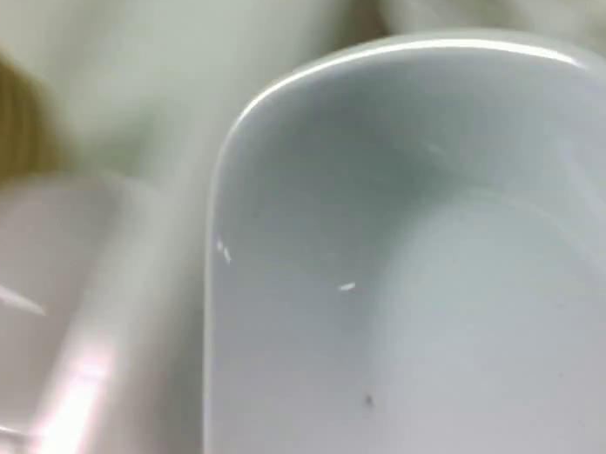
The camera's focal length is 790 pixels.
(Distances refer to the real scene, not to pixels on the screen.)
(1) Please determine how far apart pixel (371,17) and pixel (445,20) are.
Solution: Approx. 4.3 centimeters
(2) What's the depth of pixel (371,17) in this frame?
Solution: Approx. 38.9 centimeters
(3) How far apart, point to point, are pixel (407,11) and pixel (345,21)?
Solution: Approx. 3.1 centimeters
